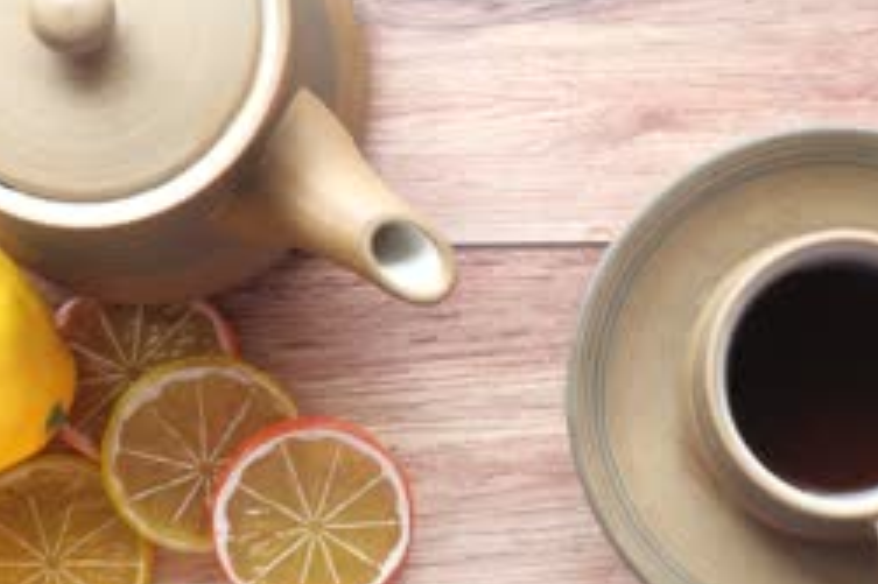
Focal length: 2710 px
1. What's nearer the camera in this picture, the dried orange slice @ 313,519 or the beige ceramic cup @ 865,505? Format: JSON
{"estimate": "beige ceramic cup"}
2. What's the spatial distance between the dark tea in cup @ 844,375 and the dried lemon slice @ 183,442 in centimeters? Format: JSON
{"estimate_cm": 21}
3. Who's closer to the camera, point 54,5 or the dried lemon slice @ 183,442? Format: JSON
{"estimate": "point 54,5"}
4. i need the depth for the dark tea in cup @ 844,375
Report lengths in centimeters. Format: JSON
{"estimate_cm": 69}
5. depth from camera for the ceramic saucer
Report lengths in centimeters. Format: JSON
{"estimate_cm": 69}
